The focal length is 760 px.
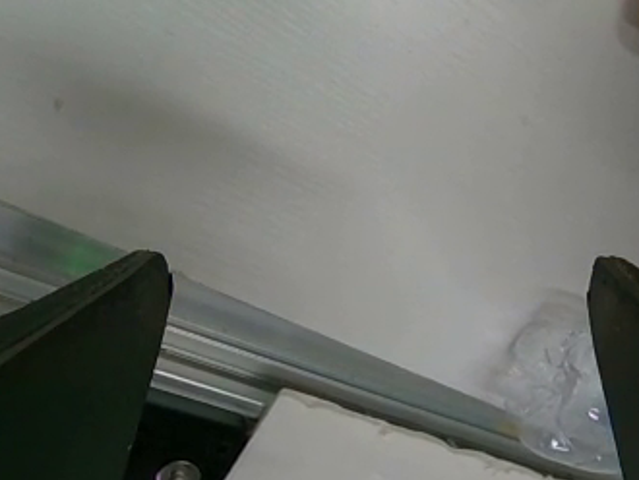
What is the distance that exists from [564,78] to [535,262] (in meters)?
0.091

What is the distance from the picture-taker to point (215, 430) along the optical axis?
14.62 inches

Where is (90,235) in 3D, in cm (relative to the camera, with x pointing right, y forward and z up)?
(-9.2, 31.8, 0.3)

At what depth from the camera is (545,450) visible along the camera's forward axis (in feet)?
1.110

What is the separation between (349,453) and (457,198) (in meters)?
0.146

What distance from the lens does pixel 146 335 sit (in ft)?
0.482

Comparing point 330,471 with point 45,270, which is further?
point 330,471

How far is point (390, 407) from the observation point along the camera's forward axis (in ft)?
1.278

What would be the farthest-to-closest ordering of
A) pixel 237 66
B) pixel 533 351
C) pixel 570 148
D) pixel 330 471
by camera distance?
pixel 330 471 → pixel 533 351 → pixel 570 148 → pixel 237 66

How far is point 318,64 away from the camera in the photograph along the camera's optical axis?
294mm

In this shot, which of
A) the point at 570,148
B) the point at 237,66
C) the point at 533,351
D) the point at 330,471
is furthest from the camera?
the point at 330,471

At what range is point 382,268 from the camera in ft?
1.130

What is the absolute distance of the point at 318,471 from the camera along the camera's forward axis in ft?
1.292

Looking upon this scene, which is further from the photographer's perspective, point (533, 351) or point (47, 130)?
point (533, 351)

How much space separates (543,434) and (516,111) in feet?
0.477

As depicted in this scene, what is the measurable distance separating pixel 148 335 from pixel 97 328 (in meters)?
0.023

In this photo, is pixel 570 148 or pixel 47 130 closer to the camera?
pixel 47 130

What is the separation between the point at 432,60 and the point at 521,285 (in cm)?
12.3

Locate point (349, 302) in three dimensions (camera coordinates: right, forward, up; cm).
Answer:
(1.4, 35.1, -2.8)

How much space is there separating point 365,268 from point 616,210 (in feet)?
0.400

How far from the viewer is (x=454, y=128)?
0.315 metres

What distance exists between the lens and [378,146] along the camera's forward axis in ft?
1.030

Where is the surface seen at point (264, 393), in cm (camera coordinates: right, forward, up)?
(-2.5, 37.5, -7.3)
